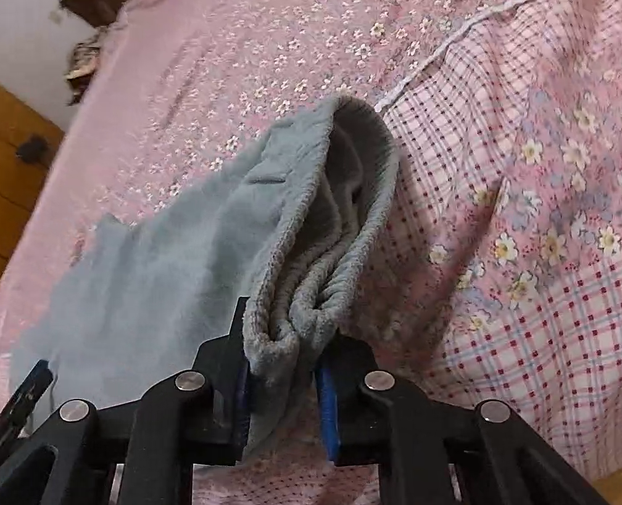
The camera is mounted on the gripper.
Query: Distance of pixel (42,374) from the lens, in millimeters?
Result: 372 mm
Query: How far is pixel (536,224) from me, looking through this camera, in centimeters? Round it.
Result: 15 cm
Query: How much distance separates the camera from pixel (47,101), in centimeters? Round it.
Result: 226 cm
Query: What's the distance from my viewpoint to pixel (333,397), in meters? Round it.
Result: 0.08 m
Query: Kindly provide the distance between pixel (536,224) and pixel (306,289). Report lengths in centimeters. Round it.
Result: 12 cm
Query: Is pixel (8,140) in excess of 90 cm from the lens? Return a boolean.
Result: true
